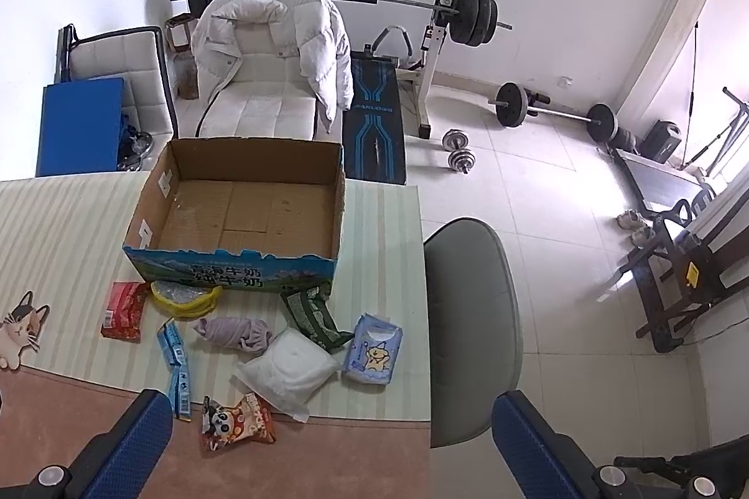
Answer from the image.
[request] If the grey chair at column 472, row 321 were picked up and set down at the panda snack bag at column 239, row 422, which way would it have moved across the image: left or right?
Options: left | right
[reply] left
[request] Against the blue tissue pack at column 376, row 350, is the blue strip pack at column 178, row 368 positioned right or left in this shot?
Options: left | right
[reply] left
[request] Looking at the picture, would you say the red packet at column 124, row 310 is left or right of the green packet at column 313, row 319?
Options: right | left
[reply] left
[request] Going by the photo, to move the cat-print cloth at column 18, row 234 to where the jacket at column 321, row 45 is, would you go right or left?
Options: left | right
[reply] right
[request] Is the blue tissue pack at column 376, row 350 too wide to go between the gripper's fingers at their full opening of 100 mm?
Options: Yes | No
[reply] No
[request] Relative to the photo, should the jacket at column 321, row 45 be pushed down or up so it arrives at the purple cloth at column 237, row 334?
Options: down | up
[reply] down
